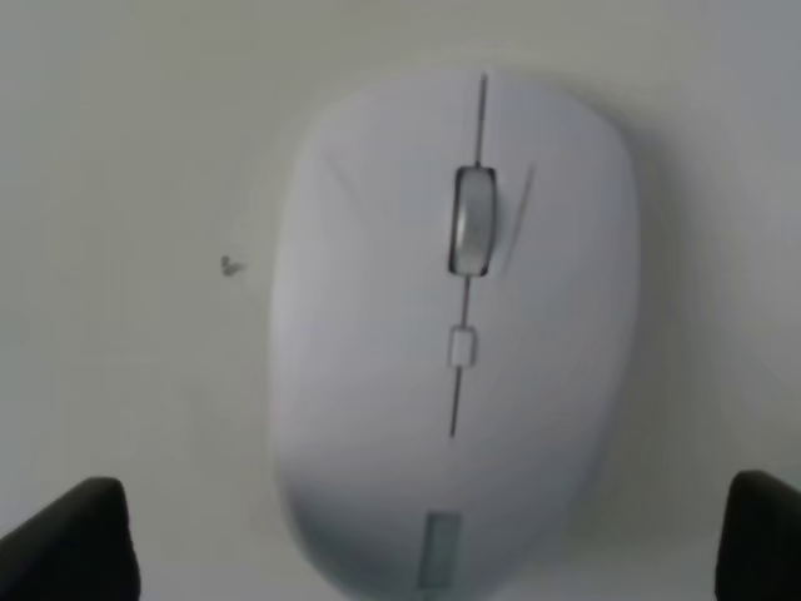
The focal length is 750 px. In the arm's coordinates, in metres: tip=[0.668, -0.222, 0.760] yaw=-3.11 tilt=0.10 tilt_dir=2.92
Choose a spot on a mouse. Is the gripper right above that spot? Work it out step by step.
Mouse: at (453, 339)
Where the gripper would land: (417, 454)
Gap right in the picture ≈ 0.007 m
Gap up in the picture ≈ 0.019 m
Picture right, in the arm's axes = (cos(yaw), sin(yaw)) = (cos(-3.11), sin(-3.11)) = (-1.000, -0.032)
Picture up, in the arm's axes = (-sin(yaw), cos(yaw)) = (0.032, -1.000)
Move = gap right × picture right + gap up × picture up = 0.007 × (-1.000, -0.032) + 0.019 × (0.032, -1.000) = (-0.006, -0.019) m
New position = tip + move = (0.668, -0.222) + (-0.006, -0.019) = (0.662, -0.241) m
Distance to move = √((-0.006)² + (-0.019)²) = 0.01992 m
Lined up (within 0.02 m)? 0.01992 < 0.02, so yes
